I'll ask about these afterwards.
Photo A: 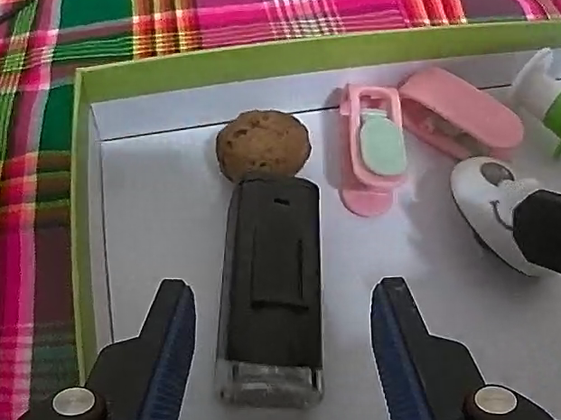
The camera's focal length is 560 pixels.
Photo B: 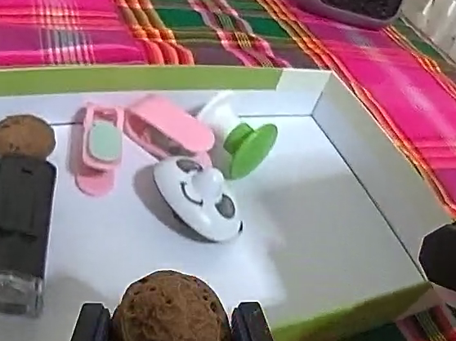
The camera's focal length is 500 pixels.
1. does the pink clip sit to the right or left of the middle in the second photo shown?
Left.
